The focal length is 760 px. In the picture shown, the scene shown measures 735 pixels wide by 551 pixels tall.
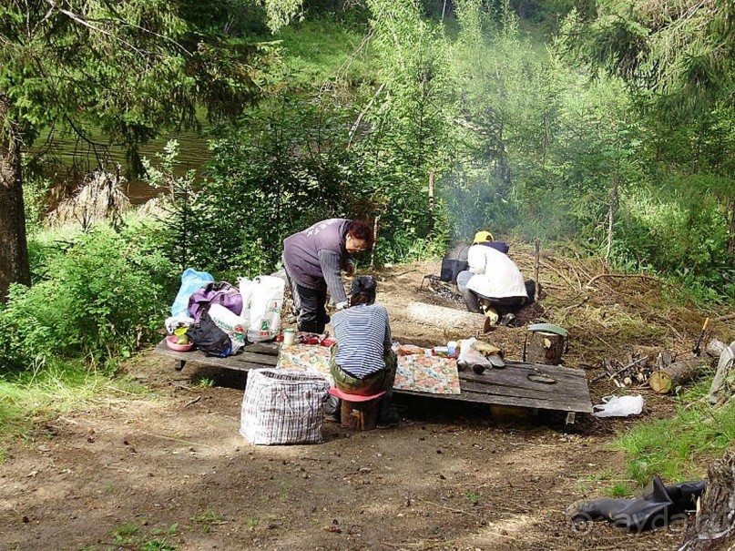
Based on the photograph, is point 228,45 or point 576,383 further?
point 228,45

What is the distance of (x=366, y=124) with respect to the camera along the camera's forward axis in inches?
653

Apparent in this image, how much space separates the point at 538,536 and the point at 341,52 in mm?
25764

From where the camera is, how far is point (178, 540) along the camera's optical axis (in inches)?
158

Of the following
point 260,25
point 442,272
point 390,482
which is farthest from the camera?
point 260,25

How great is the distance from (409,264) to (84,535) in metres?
8.34

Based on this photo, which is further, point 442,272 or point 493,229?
point 493,229

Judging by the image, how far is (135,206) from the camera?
15023 millimetres

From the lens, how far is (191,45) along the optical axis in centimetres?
806

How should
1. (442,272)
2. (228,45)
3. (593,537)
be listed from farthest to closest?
(442,272) → (228,45) → (593,537)

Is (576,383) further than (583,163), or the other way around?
(583,163)

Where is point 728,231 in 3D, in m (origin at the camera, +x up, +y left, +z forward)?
(0.69, -5.73, 12.03)

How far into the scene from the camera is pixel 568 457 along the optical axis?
5.58 m

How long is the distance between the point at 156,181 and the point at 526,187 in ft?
23.8

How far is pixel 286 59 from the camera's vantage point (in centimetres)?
2681

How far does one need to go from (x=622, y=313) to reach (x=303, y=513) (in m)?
6.01

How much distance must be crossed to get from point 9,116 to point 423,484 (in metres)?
4.85

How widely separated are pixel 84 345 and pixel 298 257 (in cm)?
228

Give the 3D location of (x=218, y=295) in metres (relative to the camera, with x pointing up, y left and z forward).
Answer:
(-0.18, 1.38, 6.99)

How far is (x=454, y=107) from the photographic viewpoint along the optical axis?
45.9 feet

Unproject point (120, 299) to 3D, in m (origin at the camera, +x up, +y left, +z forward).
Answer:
(-0.23, 2.39, 7.32)

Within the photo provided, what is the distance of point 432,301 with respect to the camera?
10000 mm

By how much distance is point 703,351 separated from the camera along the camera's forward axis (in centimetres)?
766
